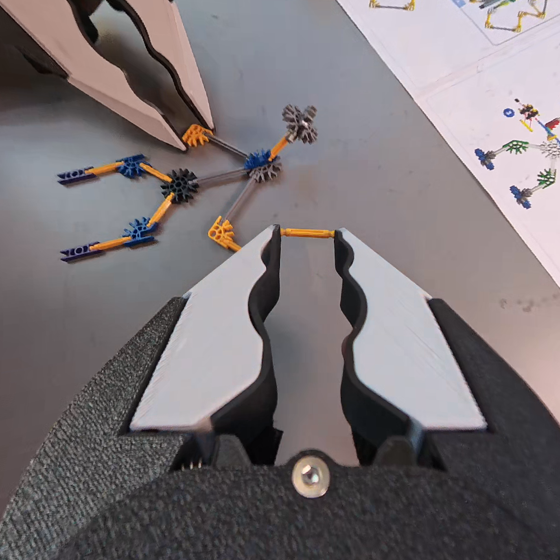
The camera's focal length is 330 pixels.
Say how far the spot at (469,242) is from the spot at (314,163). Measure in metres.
0.104 metres.
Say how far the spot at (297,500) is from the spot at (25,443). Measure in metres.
0.197 metres.
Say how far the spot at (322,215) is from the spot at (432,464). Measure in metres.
0.153 metres.
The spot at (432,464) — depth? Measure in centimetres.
6.1 centimetres.
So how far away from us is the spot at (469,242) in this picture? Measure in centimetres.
17.7 centimetres.
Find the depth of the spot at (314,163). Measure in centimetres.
20.3 centimetres.
